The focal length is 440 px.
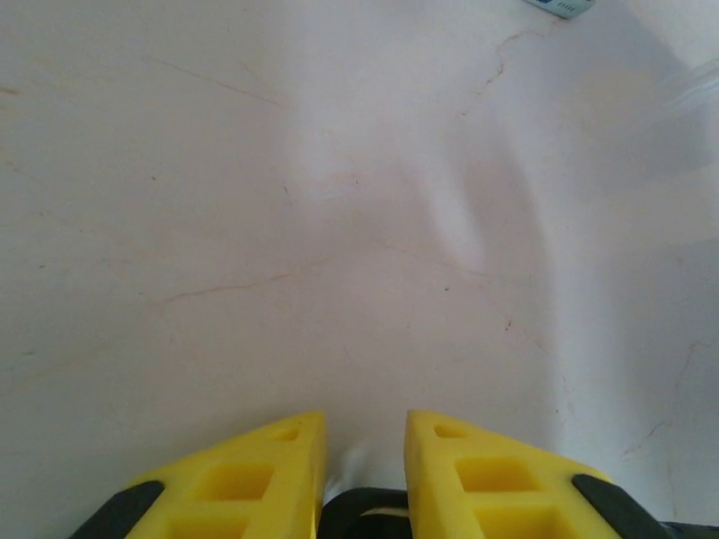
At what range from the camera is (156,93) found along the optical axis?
9.0 cm

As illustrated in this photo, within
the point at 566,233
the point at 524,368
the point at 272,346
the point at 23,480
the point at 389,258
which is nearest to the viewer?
the point at 23,480

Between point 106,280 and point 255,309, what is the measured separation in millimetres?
29

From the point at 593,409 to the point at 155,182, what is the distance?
0.527 feet

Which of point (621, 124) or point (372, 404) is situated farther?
point (621, 124)

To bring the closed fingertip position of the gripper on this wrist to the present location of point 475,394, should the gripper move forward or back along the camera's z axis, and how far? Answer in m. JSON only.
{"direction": "forward", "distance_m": 0.034}

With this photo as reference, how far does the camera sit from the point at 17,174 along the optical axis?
0.075m

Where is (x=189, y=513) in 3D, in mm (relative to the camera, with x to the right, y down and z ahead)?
(-22, 32, 57)

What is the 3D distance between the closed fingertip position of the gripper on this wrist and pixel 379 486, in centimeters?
2.1

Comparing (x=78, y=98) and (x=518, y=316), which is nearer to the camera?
(x=78, y=98)

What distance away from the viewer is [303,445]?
7.4 cm

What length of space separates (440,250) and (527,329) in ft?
0.144

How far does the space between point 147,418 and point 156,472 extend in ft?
0.054

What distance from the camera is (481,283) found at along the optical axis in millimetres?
136

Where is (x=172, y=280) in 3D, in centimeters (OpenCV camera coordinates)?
(-3.7, 0.2, 8.7)

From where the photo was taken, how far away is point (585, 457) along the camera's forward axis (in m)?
0.153

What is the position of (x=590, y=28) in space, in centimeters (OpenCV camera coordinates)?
(10.8, -11.3, 20.5)

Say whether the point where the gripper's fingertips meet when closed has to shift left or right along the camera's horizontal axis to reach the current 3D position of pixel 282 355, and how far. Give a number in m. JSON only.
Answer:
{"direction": "left", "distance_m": 0.019}

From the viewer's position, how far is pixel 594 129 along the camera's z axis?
0.193 metres

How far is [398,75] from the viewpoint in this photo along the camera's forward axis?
0.130 m

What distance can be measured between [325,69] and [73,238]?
7.3 cm

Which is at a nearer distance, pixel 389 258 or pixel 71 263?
pixel 71 263

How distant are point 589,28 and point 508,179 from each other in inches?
4.40

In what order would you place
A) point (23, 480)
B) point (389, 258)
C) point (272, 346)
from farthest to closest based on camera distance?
point (389, 258) → point (272, 346) → point (23, 480)

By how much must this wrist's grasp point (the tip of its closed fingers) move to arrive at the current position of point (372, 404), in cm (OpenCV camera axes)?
(0.1, -0.2, 1.4)

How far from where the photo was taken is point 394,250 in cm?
11.9

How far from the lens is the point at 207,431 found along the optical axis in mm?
86
